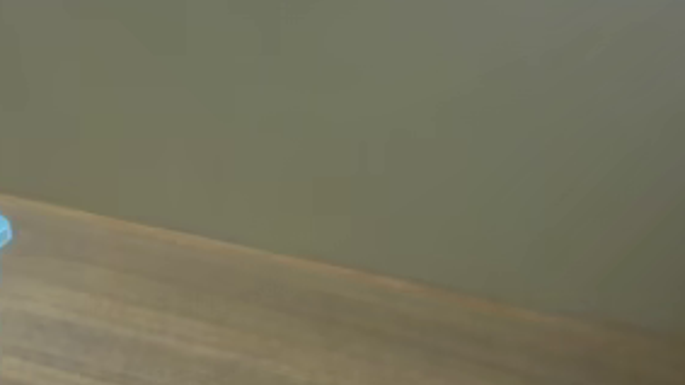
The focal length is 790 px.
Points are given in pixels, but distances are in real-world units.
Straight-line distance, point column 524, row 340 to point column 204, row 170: 27.3 centimetres.
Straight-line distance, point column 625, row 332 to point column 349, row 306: 21.3 centimetres.
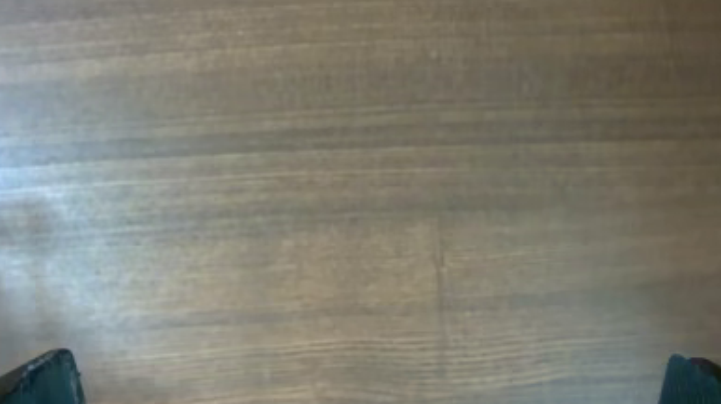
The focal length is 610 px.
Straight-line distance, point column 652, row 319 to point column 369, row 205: 18.4 centimetres.
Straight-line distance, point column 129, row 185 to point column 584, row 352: 28.8 centimetres.
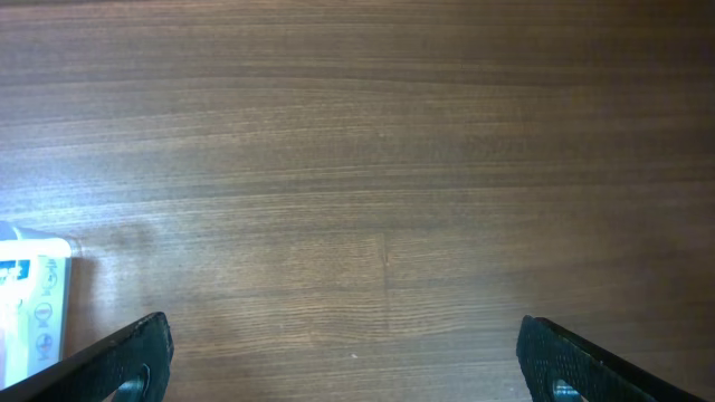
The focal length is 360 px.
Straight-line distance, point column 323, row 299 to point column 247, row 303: 7.2 centimetres.
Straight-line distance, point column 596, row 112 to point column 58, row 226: 58.2 centimetres.
